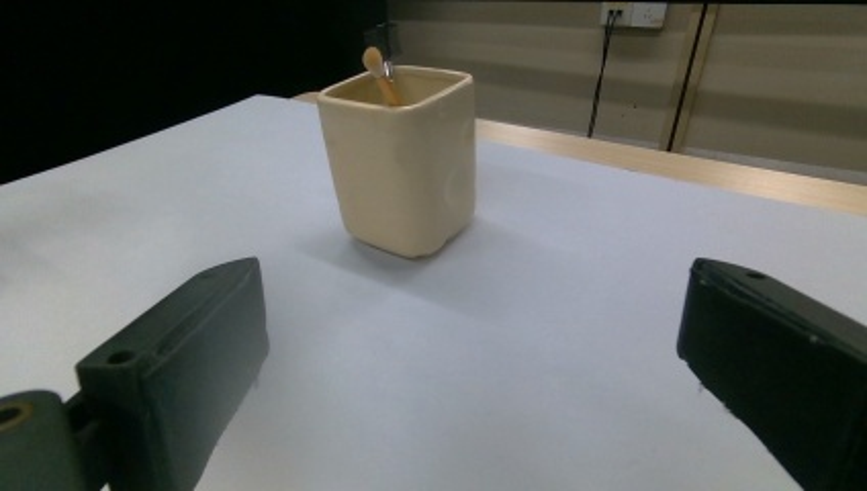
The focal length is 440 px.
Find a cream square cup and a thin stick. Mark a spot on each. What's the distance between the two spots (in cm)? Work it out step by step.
Cream square cup: pixel (401, 158), depth ≈ 26.3 cm
Thin stick: pixel (379, 70), depth ≈ 22.7 cm
Gap in the image plane ≈ 3.9 cm
Depth gap = 26.3 - 22.7 = 3.6 cm
Distance = sqrt(gap in the image plane^2 + depth gap^2) = sqrt(3.9^2 + 3.6^2) = 5.3 cm
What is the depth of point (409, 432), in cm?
20.9
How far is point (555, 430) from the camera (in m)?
0.204
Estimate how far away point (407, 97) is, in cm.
32.7
